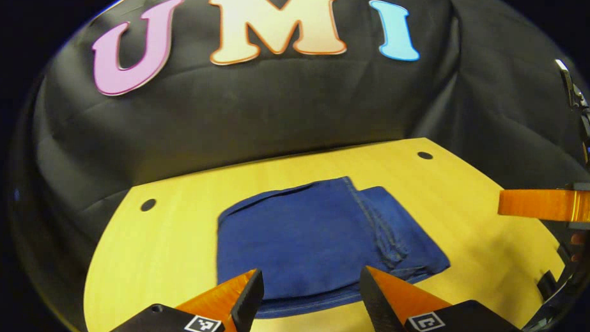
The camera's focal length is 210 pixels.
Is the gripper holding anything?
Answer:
No, its jaws are open and nothing is held between them.
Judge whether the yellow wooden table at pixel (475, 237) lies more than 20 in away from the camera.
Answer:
no
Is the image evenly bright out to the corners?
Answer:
No, the corners are dark while the middle is well lit.
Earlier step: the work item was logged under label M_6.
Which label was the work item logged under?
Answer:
The work item was logged under label M_6.
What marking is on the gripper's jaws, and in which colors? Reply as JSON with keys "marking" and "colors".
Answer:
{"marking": "square fiducial-style tags", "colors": ["black", "white"]}
